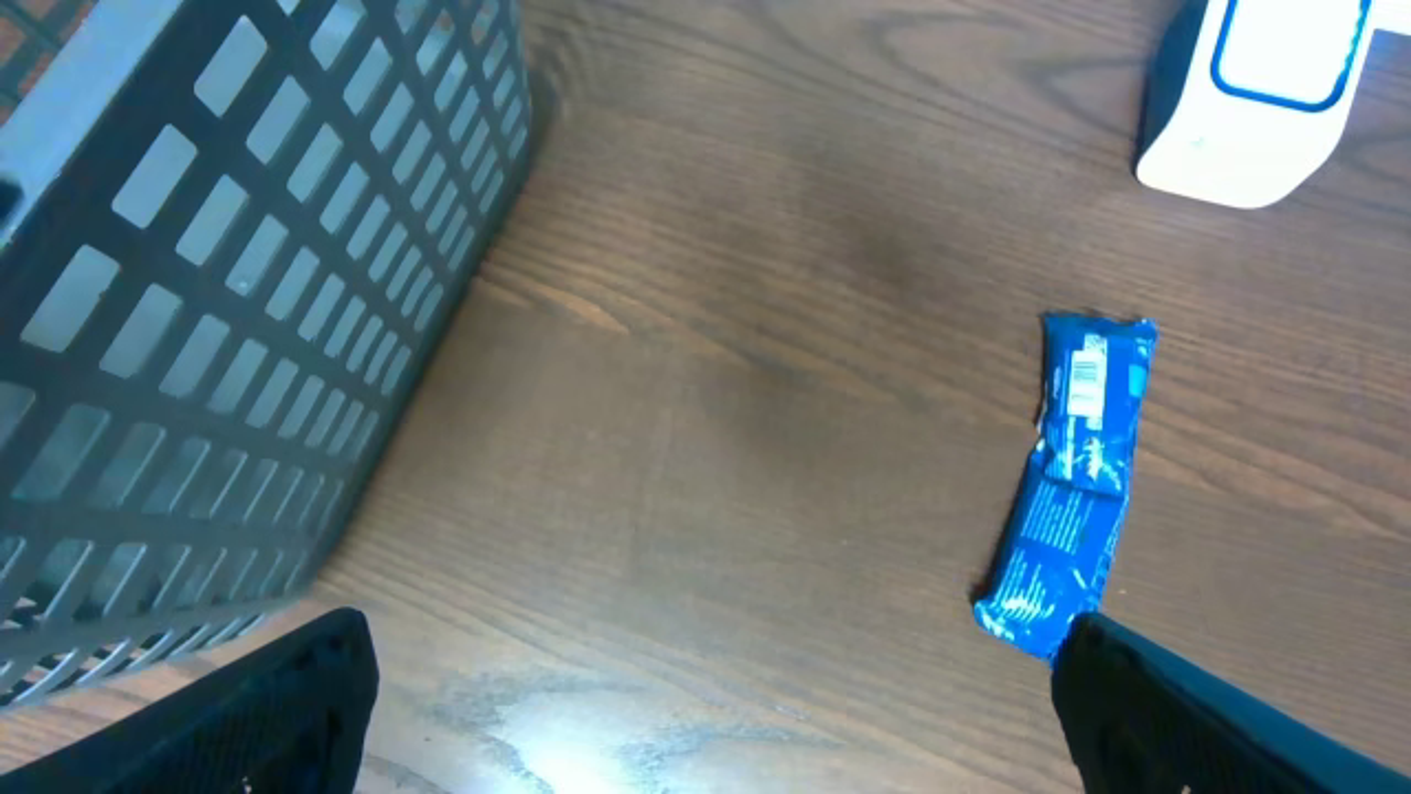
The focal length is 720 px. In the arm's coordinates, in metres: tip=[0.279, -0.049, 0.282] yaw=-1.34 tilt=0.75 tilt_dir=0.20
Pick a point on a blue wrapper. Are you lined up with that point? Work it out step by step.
Blue wrapper: pixel (1074, 488)
Spot straight below the gripper: (687, 621)
Error right in the image: about 0.202 m
Error up in the image: about 0.070 m
Image right, in the arm's axes = (cos(yaw), sin(yaw)) = (cos(-1.34), sin(-1.34)) = (0.229, -0.973)
Image up, in the arm's axes = (-sin(yaw), cos(yaw)) = (0.973, 0.229)
Move = error right * image right + error up * image up = 0.202 * (0.229, -0.973) + 0.070 * (0.973, 0.229) = (0.114, -0.181) m
Target = tip + move = (0.279, -0.049) + (0.114, -0.181) = (0.393, -0.230) m
Length of the move = sqrt(0.114^2 + (-0.181)^2) = 0.214 m
Lined up (within 0.02 m)? 0.214 >= 0.02, so no
